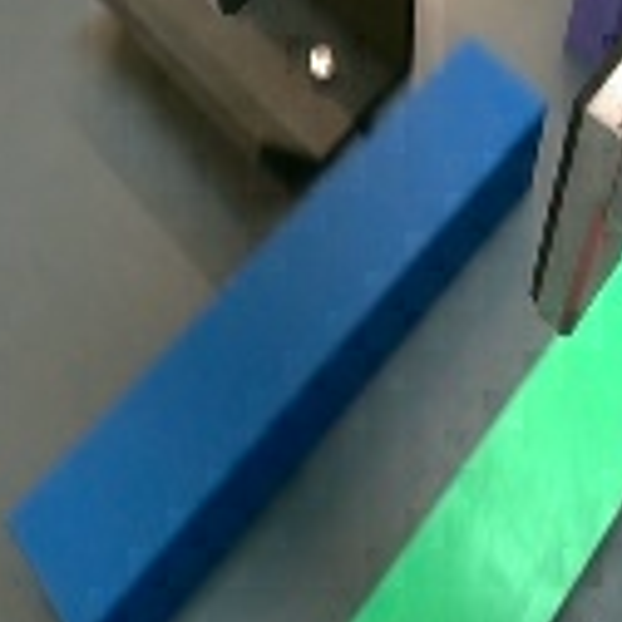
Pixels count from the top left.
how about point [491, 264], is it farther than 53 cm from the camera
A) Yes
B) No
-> B) No
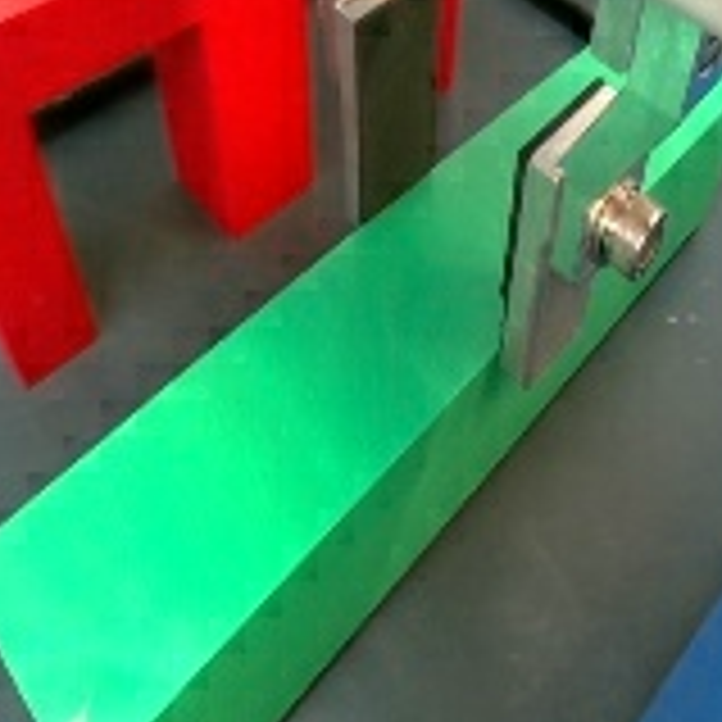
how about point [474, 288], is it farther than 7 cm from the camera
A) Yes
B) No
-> A) Yes
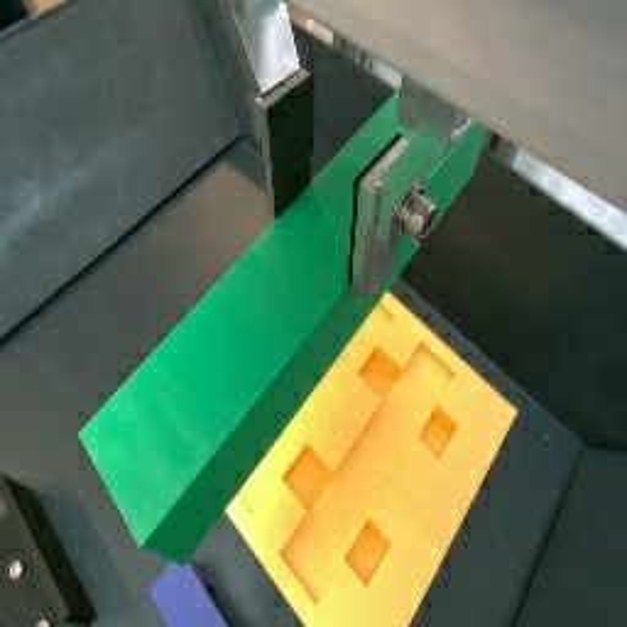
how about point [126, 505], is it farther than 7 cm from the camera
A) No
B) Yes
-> B) Yes
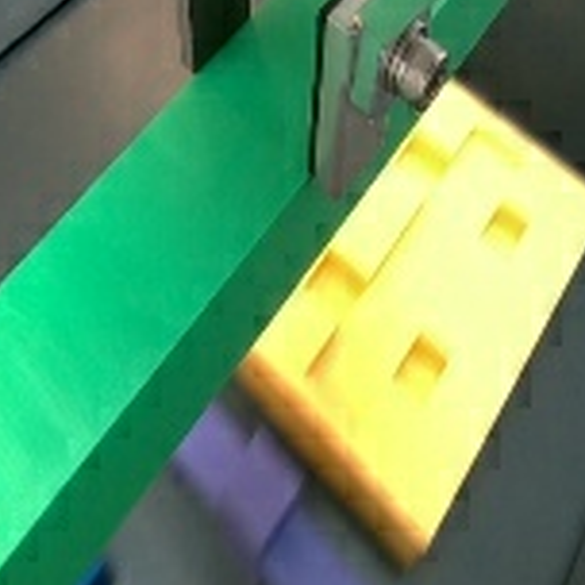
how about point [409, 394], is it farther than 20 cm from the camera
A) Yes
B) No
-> A) Yes
